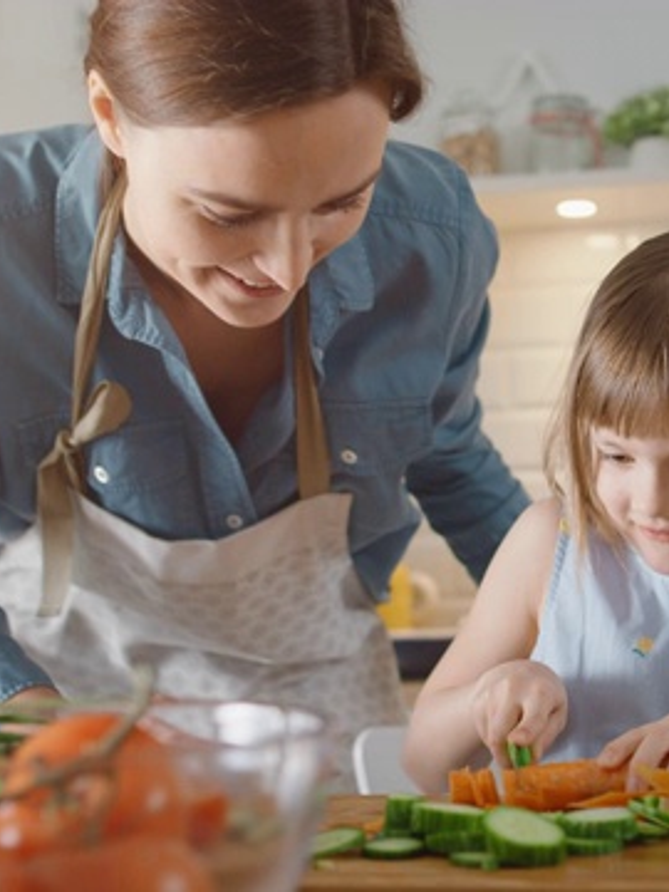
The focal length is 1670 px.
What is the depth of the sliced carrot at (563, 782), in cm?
108.7
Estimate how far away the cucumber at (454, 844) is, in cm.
91.6
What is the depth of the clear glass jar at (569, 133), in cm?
333.6
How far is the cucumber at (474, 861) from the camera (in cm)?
88.2
